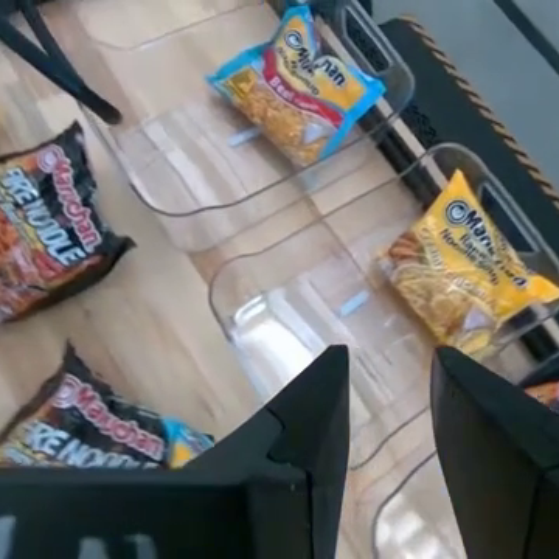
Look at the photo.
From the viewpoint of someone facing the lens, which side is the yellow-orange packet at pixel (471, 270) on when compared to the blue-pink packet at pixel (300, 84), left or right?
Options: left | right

left

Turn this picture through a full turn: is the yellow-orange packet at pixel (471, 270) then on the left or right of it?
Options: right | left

right

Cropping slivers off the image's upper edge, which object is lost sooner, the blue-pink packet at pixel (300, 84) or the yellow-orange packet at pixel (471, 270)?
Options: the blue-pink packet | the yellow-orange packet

the blue-pink packet

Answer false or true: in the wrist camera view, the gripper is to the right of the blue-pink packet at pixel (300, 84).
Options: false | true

true

